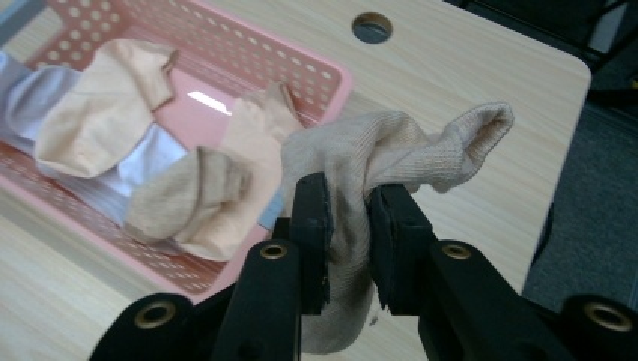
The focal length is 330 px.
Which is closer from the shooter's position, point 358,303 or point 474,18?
point 358,303

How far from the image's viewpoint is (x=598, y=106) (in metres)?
1.054

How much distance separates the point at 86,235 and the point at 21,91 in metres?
0.180

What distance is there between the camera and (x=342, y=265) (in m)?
0.093

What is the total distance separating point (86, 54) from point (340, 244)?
15.23 inches

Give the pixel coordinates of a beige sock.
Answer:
[384, 154]

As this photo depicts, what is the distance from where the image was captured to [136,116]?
0.321 metres

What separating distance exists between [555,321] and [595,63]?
136.0 centimetres

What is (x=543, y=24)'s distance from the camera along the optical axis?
1126 mm

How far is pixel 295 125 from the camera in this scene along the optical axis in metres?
0.321

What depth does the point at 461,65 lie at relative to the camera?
1.217 feet

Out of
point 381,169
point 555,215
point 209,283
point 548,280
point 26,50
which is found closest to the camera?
point 381,169

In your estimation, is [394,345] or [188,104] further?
[188,104]

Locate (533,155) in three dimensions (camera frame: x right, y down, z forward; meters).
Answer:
(0.222, -0.025, 0.336)

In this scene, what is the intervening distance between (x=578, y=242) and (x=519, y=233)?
81.7 centimetres

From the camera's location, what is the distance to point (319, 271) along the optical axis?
76 mm

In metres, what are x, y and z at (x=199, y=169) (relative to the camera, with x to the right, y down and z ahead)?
(-0.097, -0.009, 0.265)

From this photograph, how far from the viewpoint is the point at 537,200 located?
320mm
